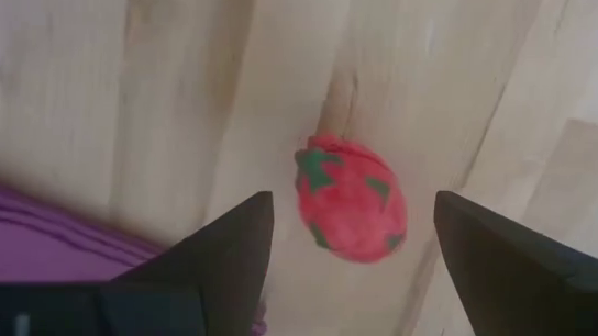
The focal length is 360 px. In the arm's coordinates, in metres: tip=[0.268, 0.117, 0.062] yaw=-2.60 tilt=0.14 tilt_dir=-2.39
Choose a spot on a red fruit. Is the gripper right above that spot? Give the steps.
Red fruit: pixel (352, 199)
Going straight down, the gripper lands at: (336, 152)
Error right in the image ≈ 0.005 m
Error up in the image ≈ -0.018 m
Image right, in the arm's axes = (cos(yaw), sin(yaw)) = (cos(-2.60), sin(-2.60)) = (-0.857, -0.516)
Image up, in the arm's axes = (-sin(yaw), cos(yaw)) = (0.516, -0.857)
Move = error right × image right + error up × image up = 0.005 × (-0.857, -0.516) + (-0.018) × (0.516, -0.857) = (-0.014, 0.013) m
New position = tip + move = (0.268, 0.117) + (-0.014, 0.013) = (0.254, 0.130) m
Length of the move = √((-0.014)² + 0.013²) = 0.019 m
Lined up (within 0.02 m)? 0.019 < 0.02, so yes
